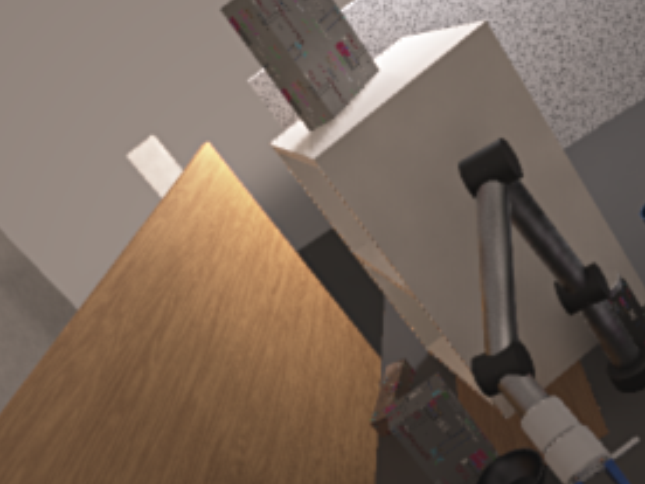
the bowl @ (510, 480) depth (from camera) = 1.14 metres.
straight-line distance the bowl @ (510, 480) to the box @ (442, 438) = 0.11 metres.
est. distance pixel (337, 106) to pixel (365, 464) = 0.93 metres.
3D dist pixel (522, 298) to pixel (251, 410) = 0.60 metres.
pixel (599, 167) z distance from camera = 1.85 metres.
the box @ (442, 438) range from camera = 1.15 metres.
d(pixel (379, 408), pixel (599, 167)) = 0.79 metres.
